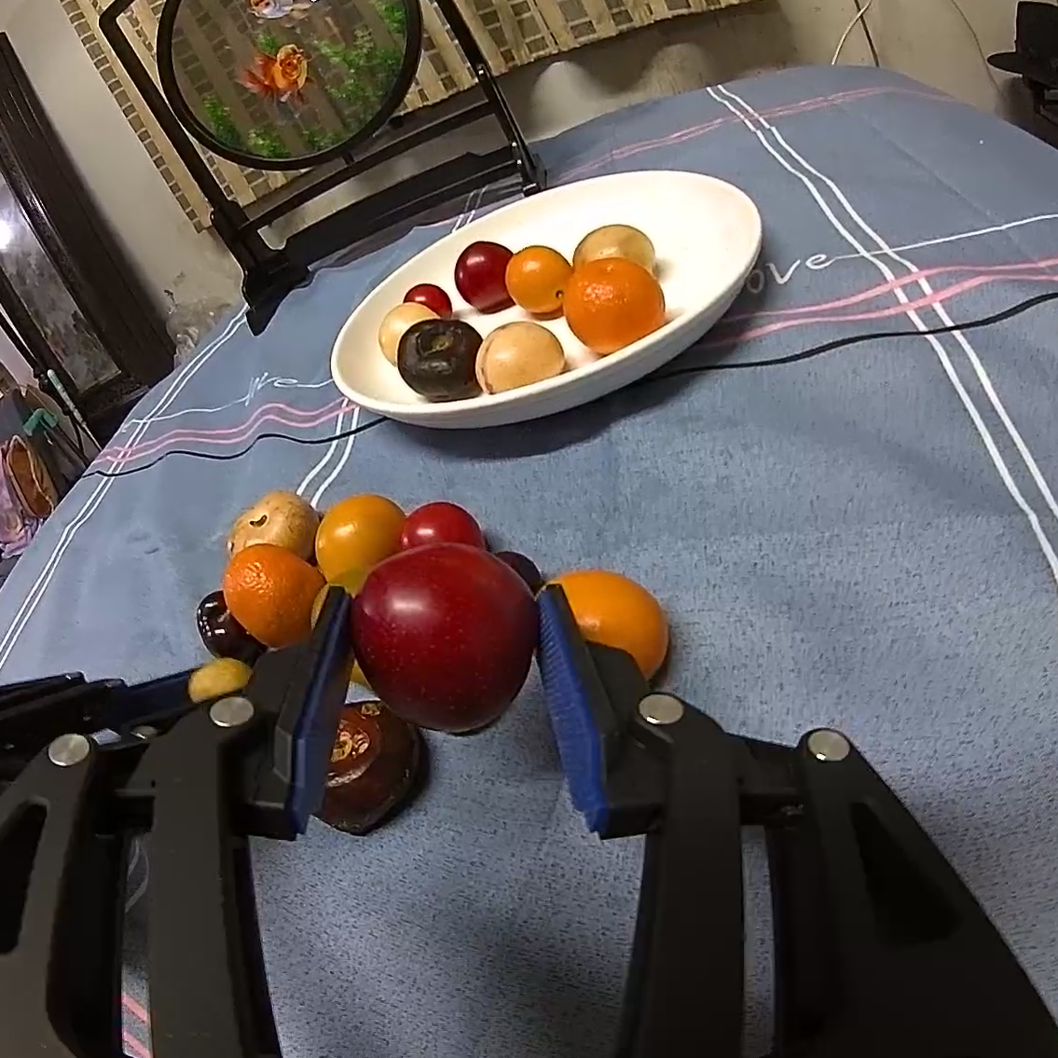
Prompt: Say which is nearer to the lens: the black stand or the red apple.
Response: The red apple.

Prompt: Is the breadth of the red apple smaller than 0.02 m? Answer yes or no.
Response: No.

